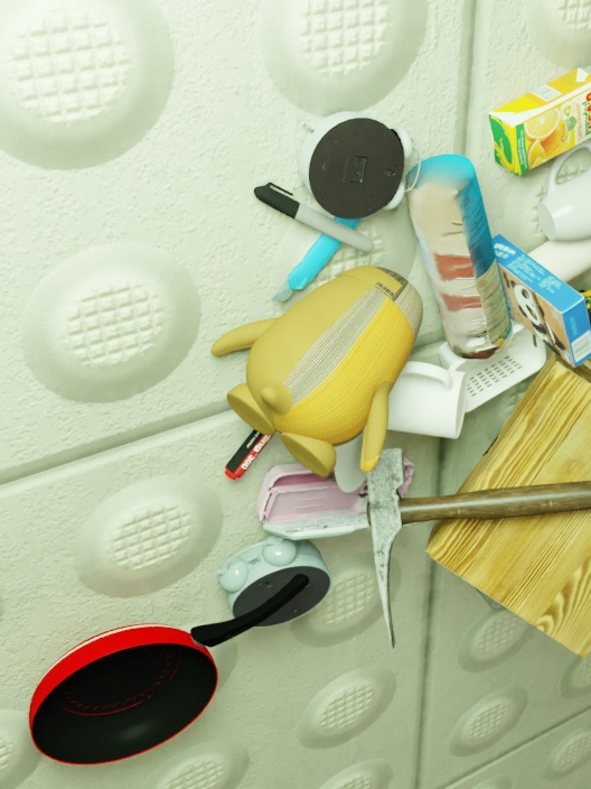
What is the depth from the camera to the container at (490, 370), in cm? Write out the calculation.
Edges: (464, 388), (546, 345)
Actual span across the line of sight ≈ 10.7 cm
Span in pixels = √((546 - 464)² + (388 - 345)²) = 93 px
Focal length ≈ 1030 px
Depth = focal length × actual span / span in pixels = 1030 × 10.7 / 93 = 118.5 cm
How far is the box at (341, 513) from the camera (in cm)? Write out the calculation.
Edges: (258, 498), (406, 492)
Actual span across the line of sight ≈ 17.2 cm
Span in pixels = √((406 - 258)² + (498 - 492)²) = 148 px
Depth = focal length × actual span / span in pixels = 1030 × 17.2 / 148 = 119.7 cm
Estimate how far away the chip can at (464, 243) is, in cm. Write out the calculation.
Edges: (435, 155), (483, 358)
Actual span across the line of sight ≈ 21.8 cm
Span in pixels = √((483 - 435)² + (358 - 155)²) = 209 px
Depth = focal length × actual span / span in pixels = 1030 × 21.8 / 209 = 107.4 cm
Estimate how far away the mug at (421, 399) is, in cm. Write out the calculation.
Edges: (426, 362), (426, 435)
Actual span across the line of sight ≈ 7.9 cm
Span in pixels = 435 - 362 = 73 px
Depth = focal length × actual span / span in pixels = 1030 × 7.9 / 73 = 111.5 cm
